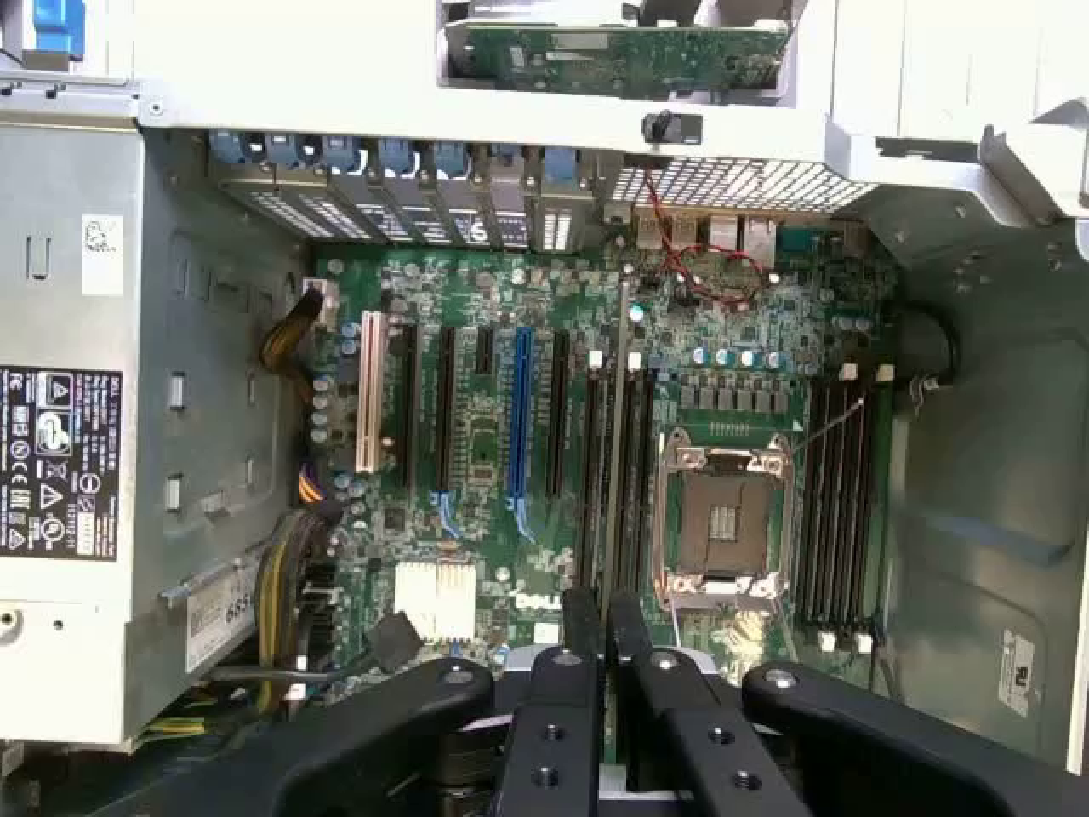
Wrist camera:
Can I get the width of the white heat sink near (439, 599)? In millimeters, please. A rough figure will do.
43 millimetres
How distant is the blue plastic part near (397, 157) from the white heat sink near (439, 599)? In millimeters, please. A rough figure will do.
228 millimetres
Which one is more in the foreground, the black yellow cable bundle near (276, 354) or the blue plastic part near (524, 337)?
the black yellow cable bundle
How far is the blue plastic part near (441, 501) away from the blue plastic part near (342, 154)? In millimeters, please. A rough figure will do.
181 millimetres
